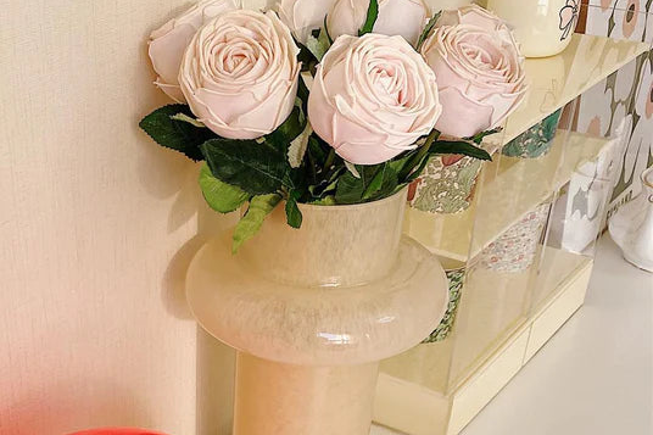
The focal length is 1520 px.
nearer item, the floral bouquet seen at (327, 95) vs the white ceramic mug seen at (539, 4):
the floral bouquet
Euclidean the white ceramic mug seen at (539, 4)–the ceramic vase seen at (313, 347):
1.7 feet
